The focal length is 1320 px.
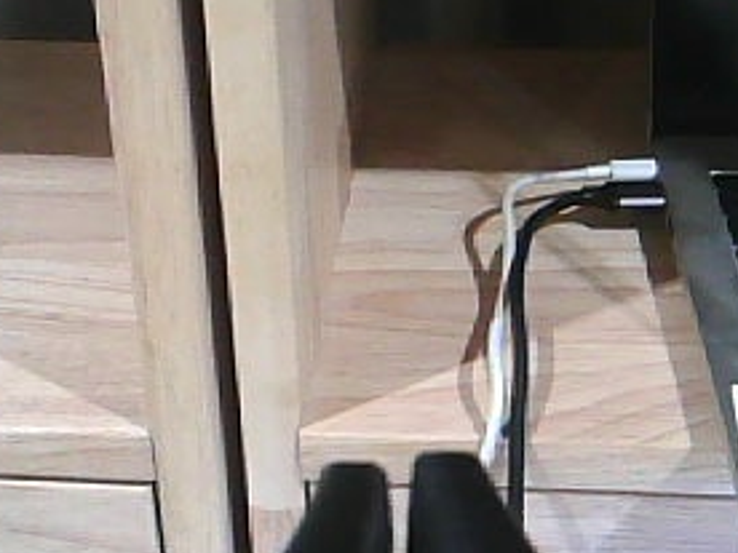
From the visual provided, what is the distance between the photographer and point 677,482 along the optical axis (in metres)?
0.373

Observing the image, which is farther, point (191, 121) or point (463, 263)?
point (463, 263)

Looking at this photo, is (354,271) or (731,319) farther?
(354,271)

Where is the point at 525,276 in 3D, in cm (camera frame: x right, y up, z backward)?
(5.1, 0.0, -42.6)

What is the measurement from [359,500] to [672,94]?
41.9cm

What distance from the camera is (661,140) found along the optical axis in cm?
49.9

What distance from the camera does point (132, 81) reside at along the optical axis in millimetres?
320

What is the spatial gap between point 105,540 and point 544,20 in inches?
15.67

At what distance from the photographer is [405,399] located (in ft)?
1.287

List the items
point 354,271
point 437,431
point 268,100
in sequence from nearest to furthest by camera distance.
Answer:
point 268,100
point 437,431
point 354,271

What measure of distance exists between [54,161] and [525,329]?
0.744 feet

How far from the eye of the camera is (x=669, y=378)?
39.6 cm

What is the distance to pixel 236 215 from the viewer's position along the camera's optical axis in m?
0.343

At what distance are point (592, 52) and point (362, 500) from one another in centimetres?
53.5

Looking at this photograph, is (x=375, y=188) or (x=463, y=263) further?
(x=375, y=188)

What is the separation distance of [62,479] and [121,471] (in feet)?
0.064

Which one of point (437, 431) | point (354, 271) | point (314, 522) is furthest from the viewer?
point (354, 271)

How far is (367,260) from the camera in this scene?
1.513 feet

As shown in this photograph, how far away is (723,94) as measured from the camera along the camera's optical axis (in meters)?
0.498

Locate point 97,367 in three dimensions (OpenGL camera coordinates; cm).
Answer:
(-8.3, -2.8, -40.7)

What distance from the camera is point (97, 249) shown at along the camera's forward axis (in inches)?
18.42

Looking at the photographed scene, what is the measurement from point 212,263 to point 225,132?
0.132 ft

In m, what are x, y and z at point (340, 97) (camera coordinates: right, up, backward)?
(-0.010, 0.063, -0.464)
